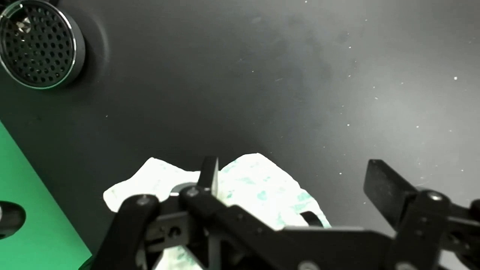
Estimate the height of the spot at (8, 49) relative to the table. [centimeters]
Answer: 3.2 centimetres.
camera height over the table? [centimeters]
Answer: 31.2 centimetres.
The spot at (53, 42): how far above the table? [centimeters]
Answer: 3.4 centimetres.
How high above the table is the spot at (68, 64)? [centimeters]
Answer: 3.6 centimetres.
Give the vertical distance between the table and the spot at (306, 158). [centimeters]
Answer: 0.0 centimetres.
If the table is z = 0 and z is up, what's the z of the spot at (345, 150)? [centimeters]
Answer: 0.0 centimetres.
